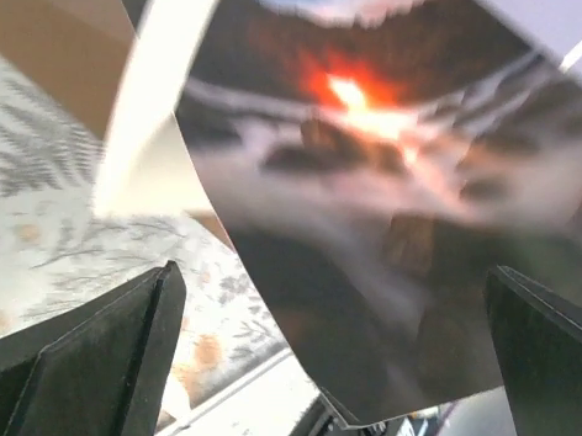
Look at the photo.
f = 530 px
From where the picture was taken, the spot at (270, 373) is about 20in away.
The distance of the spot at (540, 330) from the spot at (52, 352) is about 4in.
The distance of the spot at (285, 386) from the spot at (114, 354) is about 17in.
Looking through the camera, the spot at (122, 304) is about 4in away.
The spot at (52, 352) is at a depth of 3in.
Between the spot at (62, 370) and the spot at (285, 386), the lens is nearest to the spot at (62, 370).
